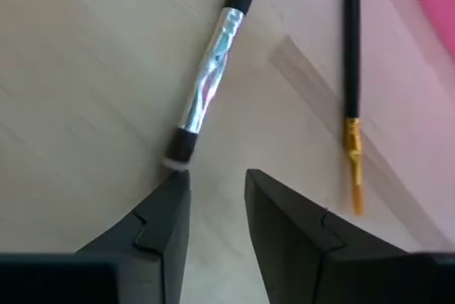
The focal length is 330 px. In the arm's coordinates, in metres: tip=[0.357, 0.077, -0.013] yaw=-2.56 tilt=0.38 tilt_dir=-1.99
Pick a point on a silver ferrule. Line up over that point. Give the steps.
Silver ferrule: pixel (211, 75)
Spot straight below the gripper: (214, 177)
Offset right in the image: about -0.001 m
Offset up in the image: about 0.034 m
Image right, in the arm's axes = (cos(yaw), sin(yaw)) = (cos(-2.56), sin(-2.56)) = (-0.836, -0.549)
Image up, in the arm's axes = (-sin(yaw), cos(yaw)) = (0.549, -0.836)
Move = offset right * image right + offset up * image up = -0.001 * (-0.836, -0.549) + 0.034 * (0.549, -0.836) = (0.020, -0.028) m
New position = tip + move = (0.357, 0.077) + (0.020, -0.028) = (0.377, 0.049) m
Length of the move = sqrt(0.020^2 + (-0.028)^2) = 0.034 m
Lined up before moving (within 0.02 m)? 0.034 >= 0.02, so no
